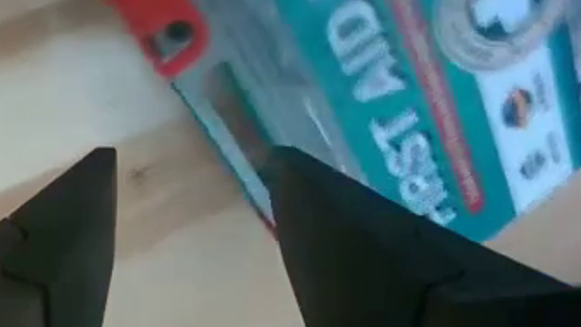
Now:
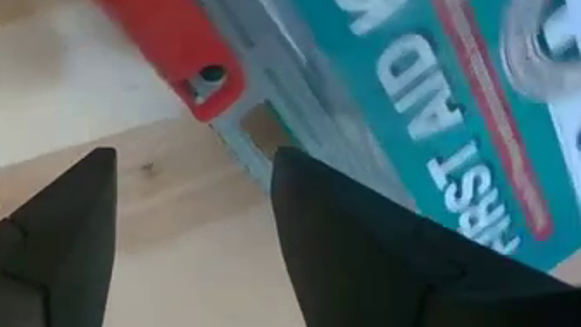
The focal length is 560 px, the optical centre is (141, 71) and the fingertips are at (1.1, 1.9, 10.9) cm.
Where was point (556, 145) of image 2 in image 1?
[484, 118]
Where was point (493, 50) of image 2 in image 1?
[429, 22]
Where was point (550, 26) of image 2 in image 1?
[478, 4]
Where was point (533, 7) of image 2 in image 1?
out of view
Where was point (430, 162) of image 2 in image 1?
[373, 127]
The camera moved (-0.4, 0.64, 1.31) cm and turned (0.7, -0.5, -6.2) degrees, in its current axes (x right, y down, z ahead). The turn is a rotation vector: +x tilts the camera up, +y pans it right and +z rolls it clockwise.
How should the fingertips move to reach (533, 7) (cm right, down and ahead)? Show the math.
In image 1: out of view, so can't triangulate
Depth by eye ≈ 9.7 cm
Right of the camera = (x − centre x) × depth ÷ focal length = (533 − 141) × 9.7 ÷ 560 = 6.8 cm
Down from the camera = (y − centre y) × depth ÷ focal length = (7 − 71) × 9.7 ÷ 560 = -1.1 cm
From the fingertips = (right, down, depth) − fingertips = (6.8, -1.1, 9.7) − (1.1, 1.9, 10.9) = (5.7, -3.0, -1.2) cm
Is that point where the fingertips would close? no
